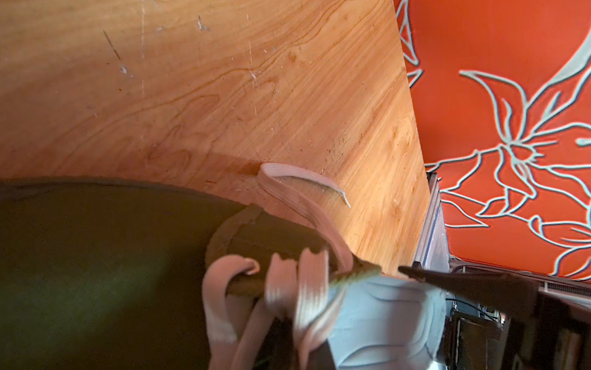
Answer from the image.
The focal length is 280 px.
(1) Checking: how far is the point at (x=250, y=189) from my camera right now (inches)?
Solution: It's about 7.4 in away.
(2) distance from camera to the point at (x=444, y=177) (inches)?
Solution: Roughly 24.2 in from the viewpoint.
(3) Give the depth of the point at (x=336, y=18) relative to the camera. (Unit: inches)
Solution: Depth: 10.5 in.
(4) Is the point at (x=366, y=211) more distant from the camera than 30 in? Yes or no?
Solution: no
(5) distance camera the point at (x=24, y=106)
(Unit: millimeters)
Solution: 103 mm from the camera.
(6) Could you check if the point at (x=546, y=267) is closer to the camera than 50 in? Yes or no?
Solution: yes
